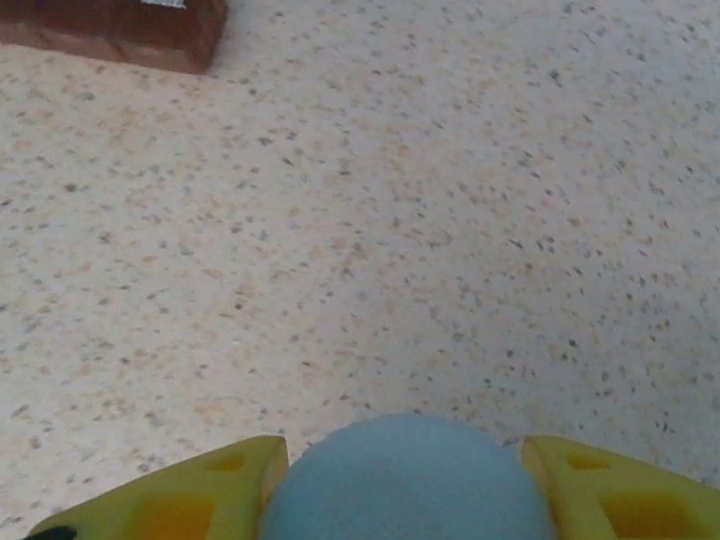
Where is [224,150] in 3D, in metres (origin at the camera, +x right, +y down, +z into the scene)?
(-0.049, -0.044, 0.205)

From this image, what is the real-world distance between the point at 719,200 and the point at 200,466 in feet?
0.63

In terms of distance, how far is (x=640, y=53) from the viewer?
0.669 feet

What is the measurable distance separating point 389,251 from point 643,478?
12.8 cm

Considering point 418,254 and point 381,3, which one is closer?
point 418,254

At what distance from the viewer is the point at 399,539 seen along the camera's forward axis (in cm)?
6.4

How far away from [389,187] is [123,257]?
95mm

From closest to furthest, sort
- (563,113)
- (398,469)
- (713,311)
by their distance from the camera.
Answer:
(398,469) < (713,311) < (563,113)

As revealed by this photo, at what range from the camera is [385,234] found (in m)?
0.19

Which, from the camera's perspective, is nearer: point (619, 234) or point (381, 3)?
point (619, 234)

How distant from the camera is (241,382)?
0.18 m

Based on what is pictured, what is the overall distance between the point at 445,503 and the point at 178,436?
0.14 metres

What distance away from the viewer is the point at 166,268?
7.70 inches

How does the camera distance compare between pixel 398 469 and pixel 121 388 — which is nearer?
pixel 398 469

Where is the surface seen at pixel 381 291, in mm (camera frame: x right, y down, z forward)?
(7, 7, 188)

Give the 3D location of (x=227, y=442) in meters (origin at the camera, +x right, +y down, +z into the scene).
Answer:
(-0.042, 0.054, 0.180)

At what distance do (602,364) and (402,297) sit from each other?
0.226ft

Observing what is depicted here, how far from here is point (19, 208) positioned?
0.672 feet

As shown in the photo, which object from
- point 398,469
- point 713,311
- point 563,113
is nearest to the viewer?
point 398,469

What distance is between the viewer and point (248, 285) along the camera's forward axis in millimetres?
192

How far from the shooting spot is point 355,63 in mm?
211

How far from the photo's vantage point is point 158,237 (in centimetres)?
19.9

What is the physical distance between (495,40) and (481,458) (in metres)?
0.18
